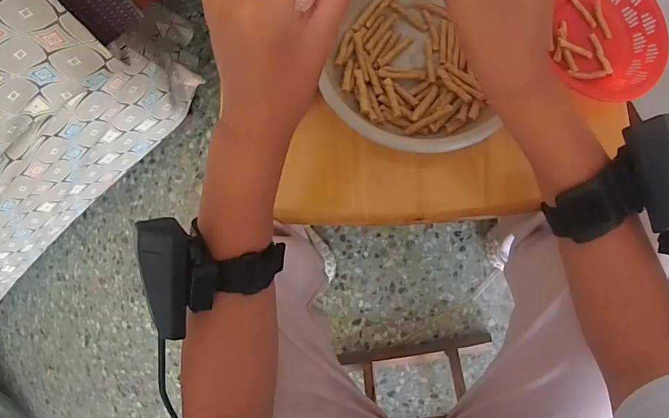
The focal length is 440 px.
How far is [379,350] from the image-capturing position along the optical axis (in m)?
0.86

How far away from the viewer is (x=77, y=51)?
406mm

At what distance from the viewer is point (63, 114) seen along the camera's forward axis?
1.795ft

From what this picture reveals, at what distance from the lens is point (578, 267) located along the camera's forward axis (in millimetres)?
254

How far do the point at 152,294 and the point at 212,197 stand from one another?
0.07 m

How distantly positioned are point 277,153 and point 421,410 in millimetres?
759

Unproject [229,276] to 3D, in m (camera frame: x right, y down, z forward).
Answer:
(-0.064, 0.041, 0.258)

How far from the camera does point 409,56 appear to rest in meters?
0.41

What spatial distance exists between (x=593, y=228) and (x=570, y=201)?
0.02m

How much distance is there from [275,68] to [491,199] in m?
0.27

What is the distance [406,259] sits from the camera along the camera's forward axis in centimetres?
83.8

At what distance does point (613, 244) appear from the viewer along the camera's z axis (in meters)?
0.23

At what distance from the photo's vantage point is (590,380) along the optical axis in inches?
12.00

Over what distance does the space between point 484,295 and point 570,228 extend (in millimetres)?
605

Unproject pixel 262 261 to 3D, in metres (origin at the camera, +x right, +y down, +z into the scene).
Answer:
(-0.046, 0.034, 0.280)

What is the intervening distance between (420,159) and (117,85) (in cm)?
47.3

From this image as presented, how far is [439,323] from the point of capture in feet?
2.72

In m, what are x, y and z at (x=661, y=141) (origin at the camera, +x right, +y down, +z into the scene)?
(0.195, -0.037, 0.208)
